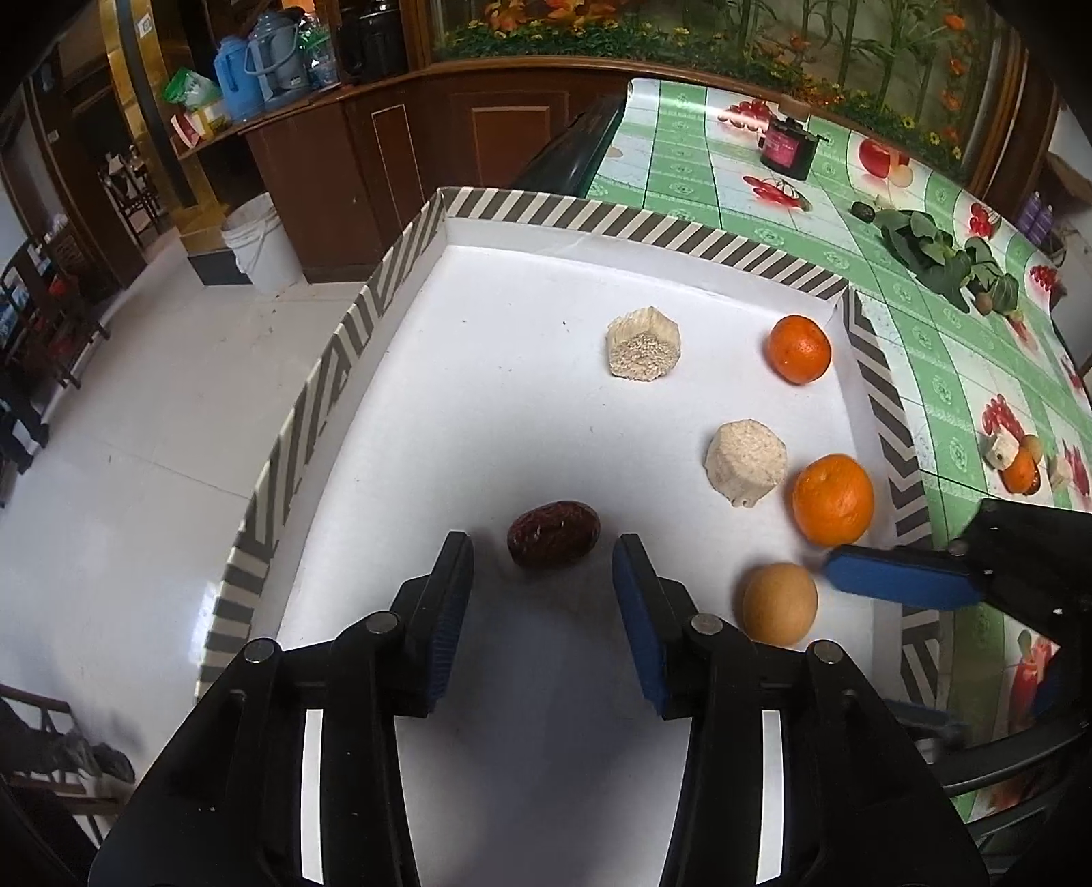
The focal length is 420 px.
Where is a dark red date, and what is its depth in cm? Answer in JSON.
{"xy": [553, 533], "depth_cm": 12.1}
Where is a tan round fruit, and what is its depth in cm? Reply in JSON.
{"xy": [779, 604], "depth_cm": 10.6}
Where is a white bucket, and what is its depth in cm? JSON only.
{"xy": [262, 238], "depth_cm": 117.7}
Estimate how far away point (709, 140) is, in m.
0.356
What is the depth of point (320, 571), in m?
0.122
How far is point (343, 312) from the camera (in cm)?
129.1
